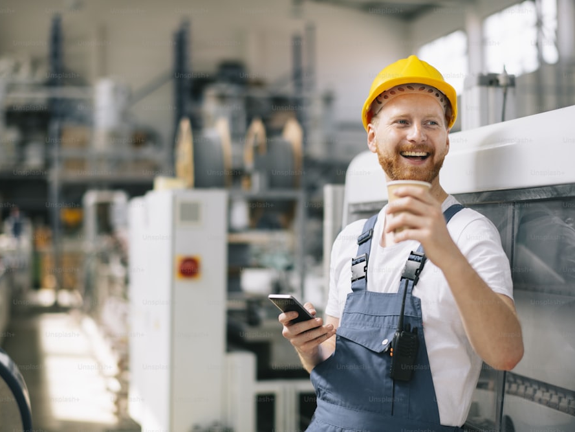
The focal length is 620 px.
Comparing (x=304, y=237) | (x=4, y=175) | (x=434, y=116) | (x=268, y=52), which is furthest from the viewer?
(x=268, y=52)

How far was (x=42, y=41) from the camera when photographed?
14.9m

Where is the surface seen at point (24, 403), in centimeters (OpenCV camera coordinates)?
(-91, 65, 217)

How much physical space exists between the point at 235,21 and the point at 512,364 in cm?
1585

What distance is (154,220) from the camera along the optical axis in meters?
4.17

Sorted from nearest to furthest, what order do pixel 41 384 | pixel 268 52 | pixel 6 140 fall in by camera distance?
pixel 41 384 → pixel 6 140 → pixel 268 52

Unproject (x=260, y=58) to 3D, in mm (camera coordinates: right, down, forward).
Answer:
(-677, -4010, 15947)

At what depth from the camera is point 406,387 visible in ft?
4.50

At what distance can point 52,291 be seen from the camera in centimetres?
1306

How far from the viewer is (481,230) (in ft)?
4.48

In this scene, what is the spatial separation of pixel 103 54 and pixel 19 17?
205 cm

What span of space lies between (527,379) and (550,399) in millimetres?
98

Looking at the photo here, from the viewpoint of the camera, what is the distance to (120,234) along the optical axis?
7.60 m

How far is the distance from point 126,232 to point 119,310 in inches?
66.7

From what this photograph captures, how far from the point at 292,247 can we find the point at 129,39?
858 cm

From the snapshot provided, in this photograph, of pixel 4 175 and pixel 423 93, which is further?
pixel 4 175

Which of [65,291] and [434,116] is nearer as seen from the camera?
[434,116]

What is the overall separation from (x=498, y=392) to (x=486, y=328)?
0.53 meters

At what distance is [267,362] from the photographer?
14.2 ft

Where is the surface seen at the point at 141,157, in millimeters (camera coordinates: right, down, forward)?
(-2760, -1099, 11804)

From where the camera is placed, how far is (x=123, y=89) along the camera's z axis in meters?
11.4

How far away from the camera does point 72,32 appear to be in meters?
15.3

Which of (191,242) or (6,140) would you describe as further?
(6,140)
